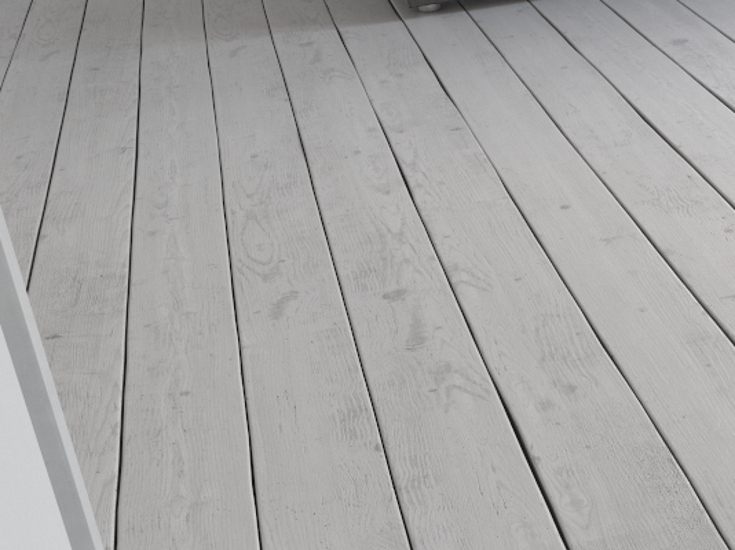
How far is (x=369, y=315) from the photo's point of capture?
1909mm

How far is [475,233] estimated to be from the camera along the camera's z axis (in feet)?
6.92

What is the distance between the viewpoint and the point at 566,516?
1431 mm

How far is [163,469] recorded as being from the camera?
5.31 feet

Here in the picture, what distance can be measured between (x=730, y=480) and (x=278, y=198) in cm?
115

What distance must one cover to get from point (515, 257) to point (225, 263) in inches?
19.8

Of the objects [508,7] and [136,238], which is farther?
[508,7]

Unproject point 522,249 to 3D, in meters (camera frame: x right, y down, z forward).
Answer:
(0.26, -0.04, 2.04)

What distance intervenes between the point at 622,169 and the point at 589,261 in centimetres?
37

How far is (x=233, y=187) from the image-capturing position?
7.90ft

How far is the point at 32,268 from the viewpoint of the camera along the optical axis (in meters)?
2.22

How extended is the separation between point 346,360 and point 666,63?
1.32 metres

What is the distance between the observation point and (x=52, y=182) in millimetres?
2545

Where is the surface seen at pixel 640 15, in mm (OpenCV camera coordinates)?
(694, -659, 3071)

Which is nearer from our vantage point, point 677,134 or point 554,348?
point 554,348

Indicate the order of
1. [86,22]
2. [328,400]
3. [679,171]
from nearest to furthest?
1. [328,400]
2. [679,171]
3. [86,22]

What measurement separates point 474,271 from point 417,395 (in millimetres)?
355

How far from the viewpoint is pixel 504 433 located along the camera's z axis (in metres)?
1.59

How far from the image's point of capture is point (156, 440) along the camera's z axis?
168 cm

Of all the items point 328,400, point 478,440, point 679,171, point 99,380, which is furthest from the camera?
point 679,171

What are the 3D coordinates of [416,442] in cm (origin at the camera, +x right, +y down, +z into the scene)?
(6, 22, 160)

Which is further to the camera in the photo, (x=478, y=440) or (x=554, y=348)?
(x=554, y=348)

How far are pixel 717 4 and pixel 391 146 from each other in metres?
1.11
